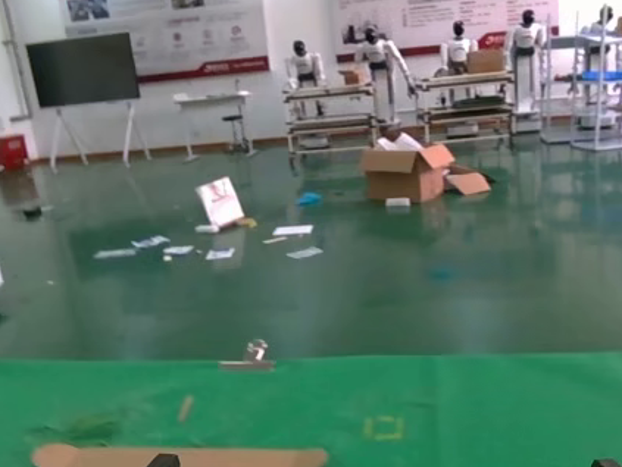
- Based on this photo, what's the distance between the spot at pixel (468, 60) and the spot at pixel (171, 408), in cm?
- My estimate is 641.7cm.
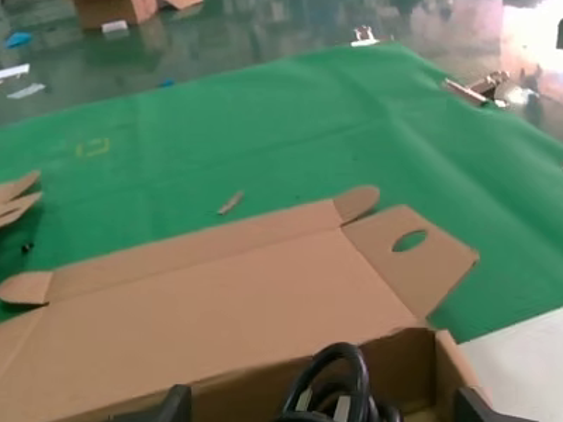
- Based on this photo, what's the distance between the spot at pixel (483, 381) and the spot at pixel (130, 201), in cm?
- My estimate is 36.5cm.
